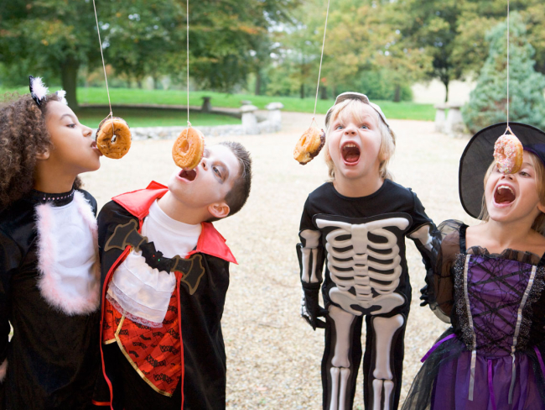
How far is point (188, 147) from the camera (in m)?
1.923
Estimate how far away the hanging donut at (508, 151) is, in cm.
183.0
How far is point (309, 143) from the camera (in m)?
2.164
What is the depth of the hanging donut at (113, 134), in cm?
199.1
